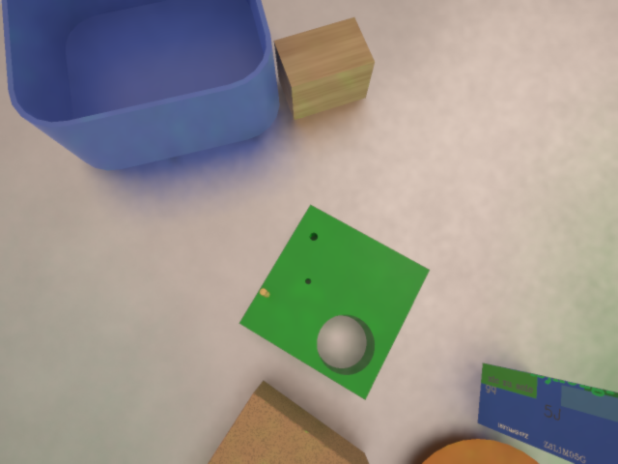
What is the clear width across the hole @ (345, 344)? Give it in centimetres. 4.6
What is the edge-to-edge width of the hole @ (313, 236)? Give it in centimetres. 0.7
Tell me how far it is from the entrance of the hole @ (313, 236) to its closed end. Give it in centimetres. 1.3
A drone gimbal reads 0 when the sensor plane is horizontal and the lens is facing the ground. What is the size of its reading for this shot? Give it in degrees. 14
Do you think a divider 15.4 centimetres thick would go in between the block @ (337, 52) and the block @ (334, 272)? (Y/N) N
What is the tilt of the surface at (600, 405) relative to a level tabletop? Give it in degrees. 69
